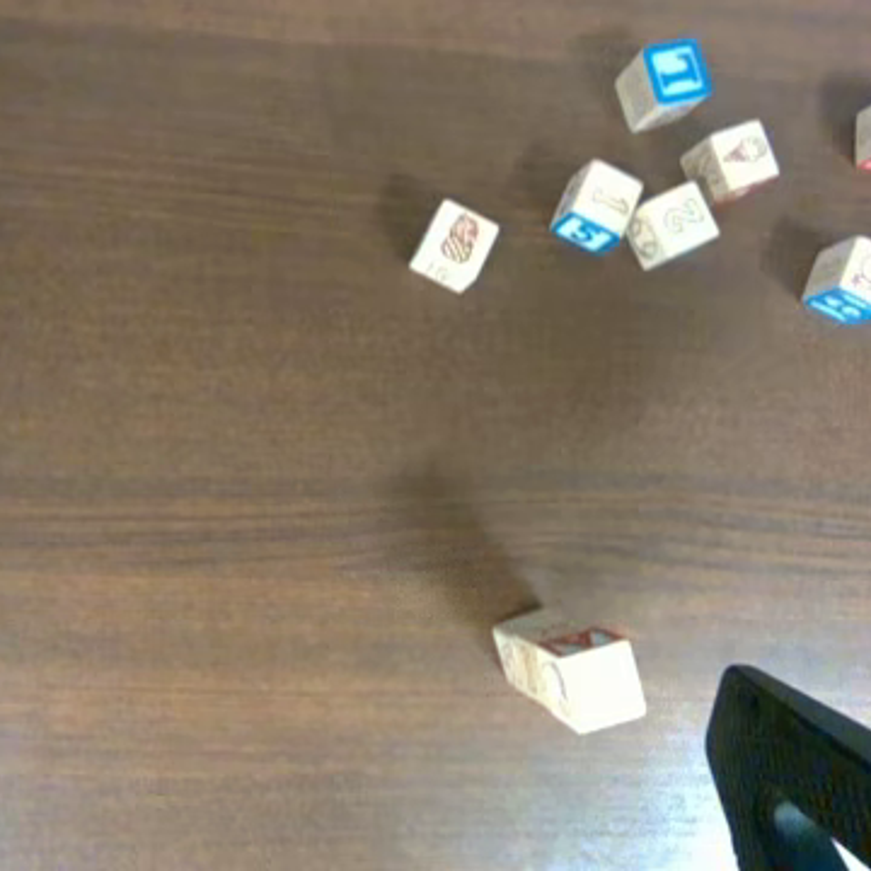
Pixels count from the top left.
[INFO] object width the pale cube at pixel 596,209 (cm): 3.5
